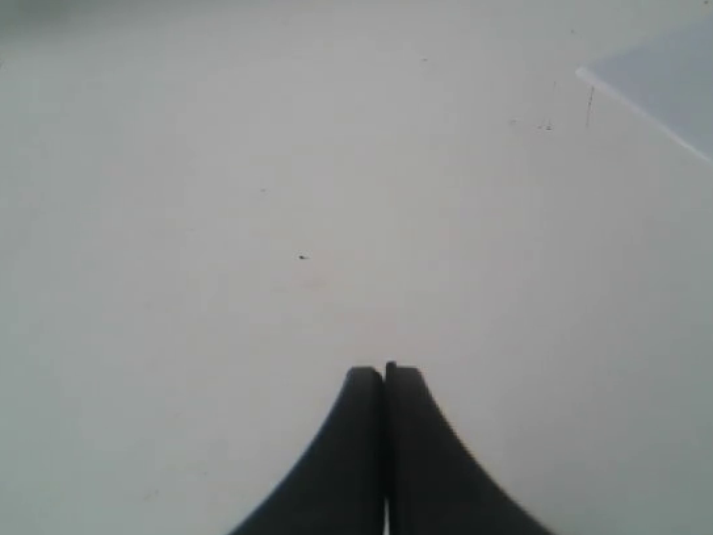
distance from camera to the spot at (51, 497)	23 cm
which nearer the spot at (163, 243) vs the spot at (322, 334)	the spot at (322, 334)
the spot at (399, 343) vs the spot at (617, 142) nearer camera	the spot at (399, 343)
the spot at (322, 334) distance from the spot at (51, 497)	11 cm
